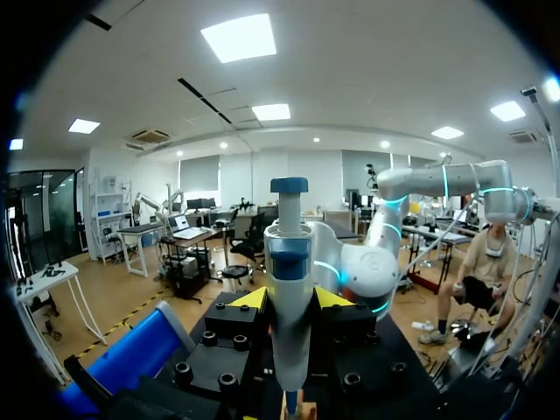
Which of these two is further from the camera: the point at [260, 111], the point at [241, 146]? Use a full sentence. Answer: In terms of distance to the camera, between the point at [260, 111] and the point at [241, 146] the larger belongs to the point at [241, 146].
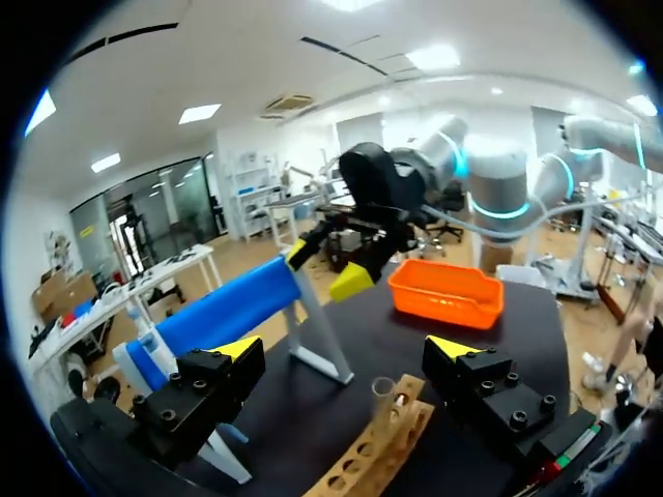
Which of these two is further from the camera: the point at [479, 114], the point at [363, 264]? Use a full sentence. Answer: In terms of distance to the camera, between the point at [479, 114] and the point at [363, 264] the larger belongs to the point at [479, 114].
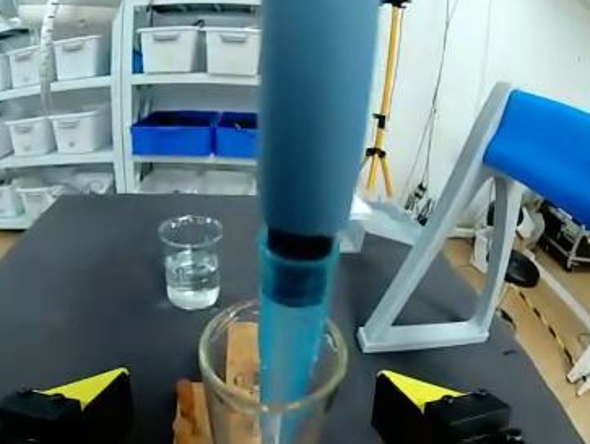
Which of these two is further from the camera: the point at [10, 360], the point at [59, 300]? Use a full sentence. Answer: In terms of distance to the camera, between the point at [10, 360] and the point at [59, 300] the larger belongs to the point at [59, 300].
